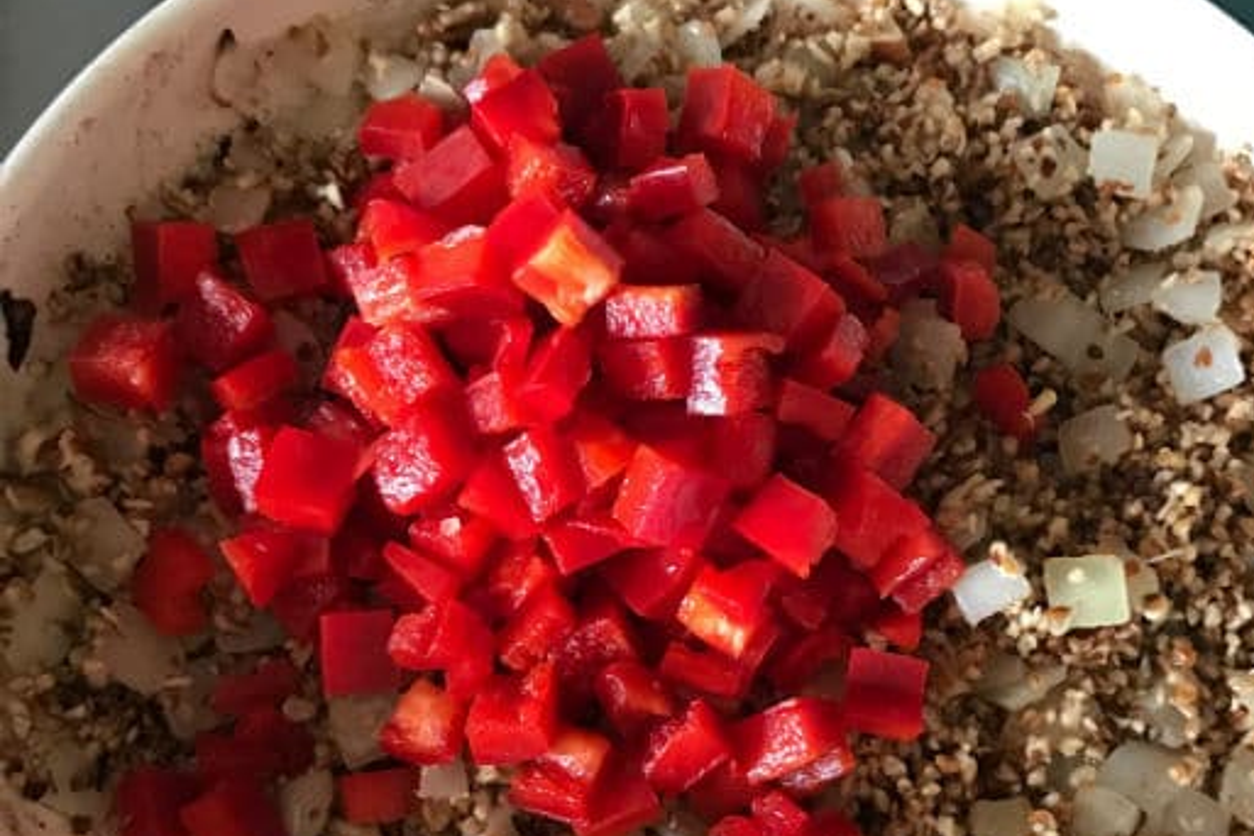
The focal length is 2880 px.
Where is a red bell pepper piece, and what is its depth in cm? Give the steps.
Pixel: (424, 455)
Opposite edges: (387, 507), (463, 402)
Apparent span = √((463 - 387)² + (507 - 402)²) = 130 px
Actual span ≈ 2.3 cm
Depth = focal length × actual span / apparent span = 2880 × 2.3 / 130 = 51.0 cm
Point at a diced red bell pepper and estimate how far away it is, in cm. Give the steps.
Pixel: (568, 270)
Opposite edges: (548, 311), (590, 228)
Apparent span = √((590 - 548)² + (311 - 228)²) = 93 px
Actual span ≈ 1.6 cm
Depth = focal length × actual span / apparent span = 2880 × 1.6 / 93 = 49.5 cm
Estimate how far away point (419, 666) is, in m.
0.519
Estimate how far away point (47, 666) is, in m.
0.512
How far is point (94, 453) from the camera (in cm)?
52.2
